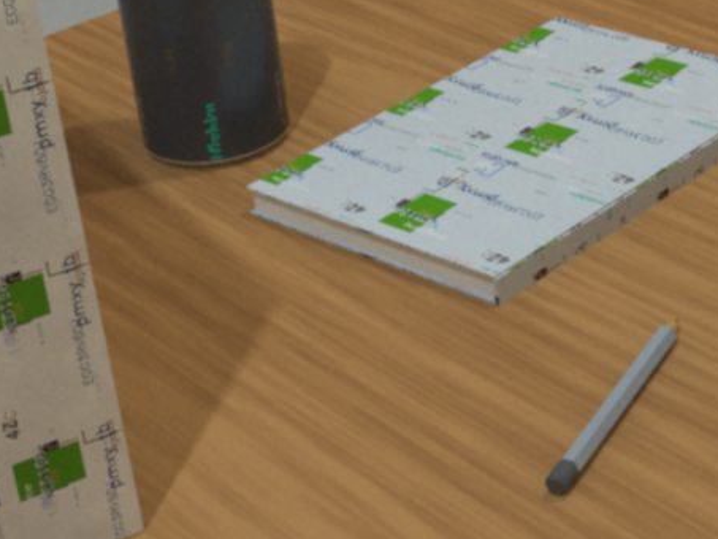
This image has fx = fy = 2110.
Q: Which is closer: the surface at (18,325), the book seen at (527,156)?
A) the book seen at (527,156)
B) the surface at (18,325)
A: B)
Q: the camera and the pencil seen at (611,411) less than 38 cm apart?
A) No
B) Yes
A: A)
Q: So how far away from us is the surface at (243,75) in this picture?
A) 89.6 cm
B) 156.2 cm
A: A)
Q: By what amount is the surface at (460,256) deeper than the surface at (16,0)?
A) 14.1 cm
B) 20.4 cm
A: B)
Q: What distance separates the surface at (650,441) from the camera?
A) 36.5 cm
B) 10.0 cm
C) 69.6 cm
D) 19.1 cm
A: C)
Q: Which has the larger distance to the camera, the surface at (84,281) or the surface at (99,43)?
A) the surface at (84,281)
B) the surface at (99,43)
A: B)
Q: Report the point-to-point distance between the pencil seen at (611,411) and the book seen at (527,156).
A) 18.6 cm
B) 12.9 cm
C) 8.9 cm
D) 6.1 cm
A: A)
